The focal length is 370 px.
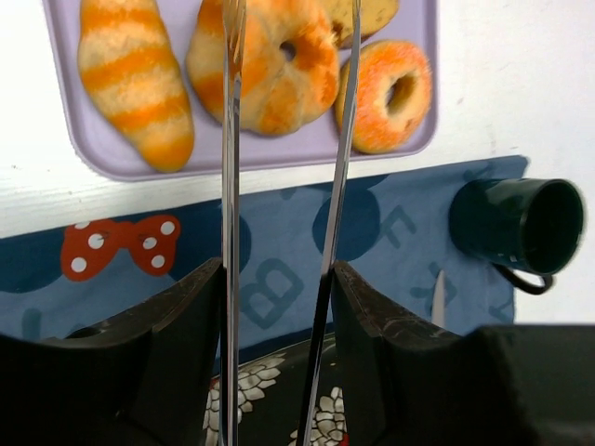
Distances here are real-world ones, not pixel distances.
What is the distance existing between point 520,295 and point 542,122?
0.21 metres

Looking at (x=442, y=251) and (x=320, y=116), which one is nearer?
(x=320, y=116)

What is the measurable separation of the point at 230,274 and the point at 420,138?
0.890ft

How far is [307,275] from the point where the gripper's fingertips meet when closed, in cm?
18.0

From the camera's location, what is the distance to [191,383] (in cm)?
9.9

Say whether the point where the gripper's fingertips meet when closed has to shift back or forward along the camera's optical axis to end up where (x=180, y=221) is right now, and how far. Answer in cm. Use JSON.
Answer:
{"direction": "forward", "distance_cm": 12.1}

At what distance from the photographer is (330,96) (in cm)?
27.2

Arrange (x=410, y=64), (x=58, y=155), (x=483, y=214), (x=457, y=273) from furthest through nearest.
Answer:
(x=457, y=273) → (x=483, y=214) → (x=410, y=64) → (x=58, y=155)

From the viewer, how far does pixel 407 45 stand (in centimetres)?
29.5

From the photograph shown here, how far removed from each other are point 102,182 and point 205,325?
0.18 metres

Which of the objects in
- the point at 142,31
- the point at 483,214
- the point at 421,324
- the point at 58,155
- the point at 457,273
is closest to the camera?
the point at 421,324

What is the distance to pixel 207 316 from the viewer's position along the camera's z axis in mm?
118

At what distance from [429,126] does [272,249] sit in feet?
0.63

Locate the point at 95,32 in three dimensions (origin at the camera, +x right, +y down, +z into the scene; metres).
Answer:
(-0.115, -0.115, 0.213)

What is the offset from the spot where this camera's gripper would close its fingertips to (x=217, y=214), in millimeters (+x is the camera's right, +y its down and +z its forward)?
(-51, -26, 133)

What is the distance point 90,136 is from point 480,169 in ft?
1.20

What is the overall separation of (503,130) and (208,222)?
1.100 ft

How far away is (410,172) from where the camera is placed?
1.146 feet

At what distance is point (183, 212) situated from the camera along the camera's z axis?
271mm

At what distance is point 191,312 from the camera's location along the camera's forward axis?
10.0 cm

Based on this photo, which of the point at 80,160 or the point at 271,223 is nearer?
the point at 80,160

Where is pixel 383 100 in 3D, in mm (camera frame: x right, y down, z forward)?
(74, -100, 291)

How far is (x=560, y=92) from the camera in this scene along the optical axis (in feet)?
1.39

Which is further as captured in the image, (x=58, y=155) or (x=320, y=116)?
(x=320, y=116)

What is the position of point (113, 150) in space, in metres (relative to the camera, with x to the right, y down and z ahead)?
(-0.122, -0.052, 0.251)

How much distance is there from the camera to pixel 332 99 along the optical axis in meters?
0.28

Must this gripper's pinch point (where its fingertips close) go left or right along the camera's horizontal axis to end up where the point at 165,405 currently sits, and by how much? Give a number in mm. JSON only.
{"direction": "left", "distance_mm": 22}
